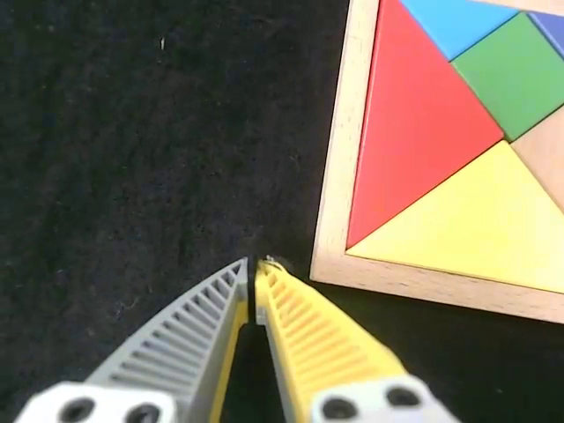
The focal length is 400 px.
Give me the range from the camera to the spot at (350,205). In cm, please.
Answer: 13.6
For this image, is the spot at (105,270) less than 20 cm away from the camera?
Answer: yes
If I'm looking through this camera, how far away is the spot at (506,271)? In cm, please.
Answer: 13.4
